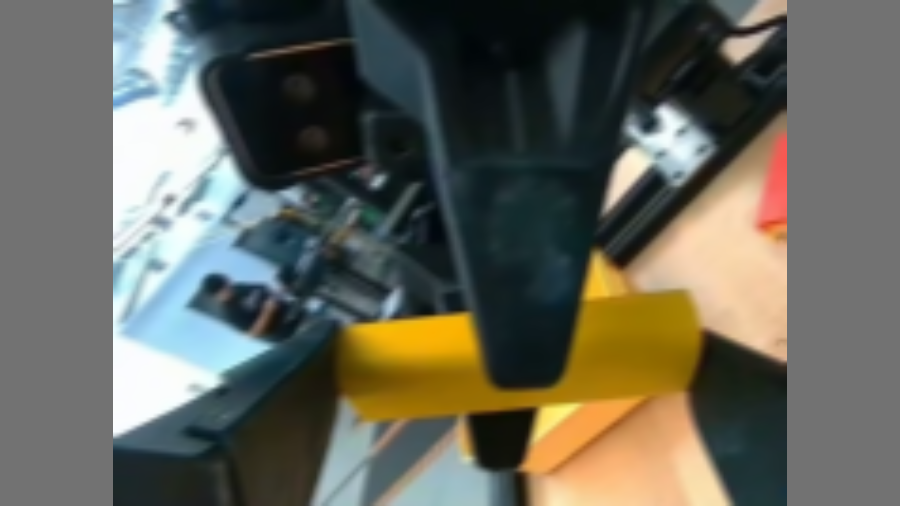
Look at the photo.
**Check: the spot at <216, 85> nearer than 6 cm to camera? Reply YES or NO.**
NO

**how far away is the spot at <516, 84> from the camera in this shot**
6.6 cm

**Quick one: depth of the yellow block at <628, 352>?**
10.0 cm

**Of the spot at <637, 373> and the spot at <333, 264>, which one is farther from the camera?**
the spot at <333, 264>

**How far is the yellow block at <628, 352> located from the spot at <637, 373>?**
0.5 cm

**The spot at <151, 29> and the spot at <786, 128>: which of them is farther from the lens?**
the spot at <151, 29>

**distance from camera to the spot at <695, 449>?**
32.4 cm

